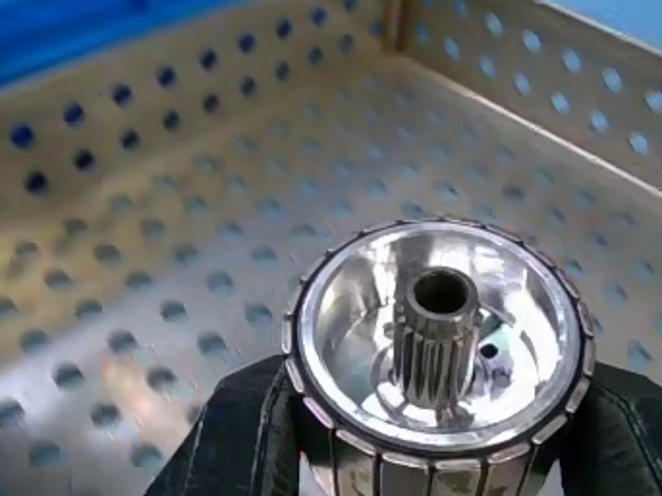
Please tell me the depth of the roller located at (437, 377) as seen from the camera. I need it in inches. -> 3.2 inches
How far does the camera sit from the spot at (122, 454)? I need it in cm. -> 16.3 centimeters
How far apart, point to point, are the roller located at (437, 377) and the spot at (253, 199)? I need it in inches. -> 6.0 inches
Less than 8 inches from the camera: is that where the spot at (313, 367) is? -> Yep
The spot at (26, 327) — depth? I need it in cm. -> 18.8 centimeters
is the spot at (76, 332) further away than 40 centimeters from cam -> Nope
